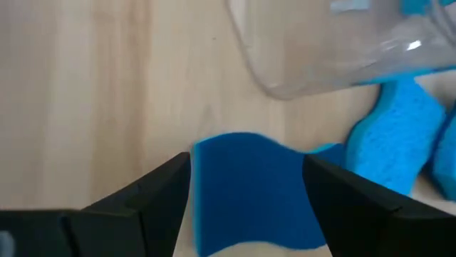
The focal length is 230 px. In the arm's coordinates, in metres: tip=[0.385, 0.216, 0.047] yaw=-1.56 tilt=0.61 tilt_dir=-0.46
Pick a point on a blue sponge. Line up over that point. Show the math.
Blue sponge: at (252, 207)
Spot straight below the gripper: (225, 167)
Error right in the image ≈ 0.020 m
Error up in the image ≈ -0.025 m
Image right, in the arm's axes = (cos(yaw), sin(yaw)) = (cos(-1.56), sin(-1.56)) = (0.011, -1.000)
Image up, in the arm's axes = (-sin(yaw), cos(yaw)) = (1.000, 0.011)
Move = error right × image right + error up × image up = 0.020 × (0.011, -1.000) + (-0.025) × (1.000, 0.011) = (-0.025, -0.020) m
Goal = tip + move = (0.385, 0.216) + (-0.025, -0.020) = (0.360, 0.196) m
Length of the move = √((-0.025)² + (-0.020)²) = 0.032 m
Lined up to begin with (within 0.02 m)? 0.032 ≥ 0.02, so no
